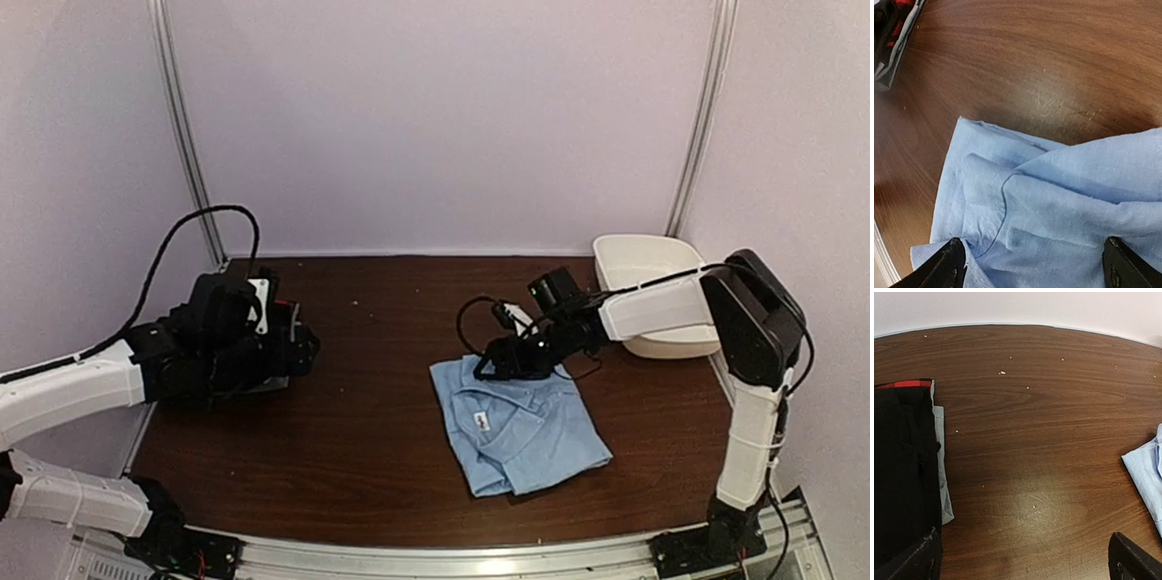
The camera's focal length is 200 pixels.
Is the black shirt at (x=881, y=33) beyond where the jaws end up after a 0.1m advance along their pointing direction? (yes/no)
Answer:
yes
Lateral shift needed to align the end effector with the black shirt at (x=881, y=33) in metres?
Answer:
left 0.264m
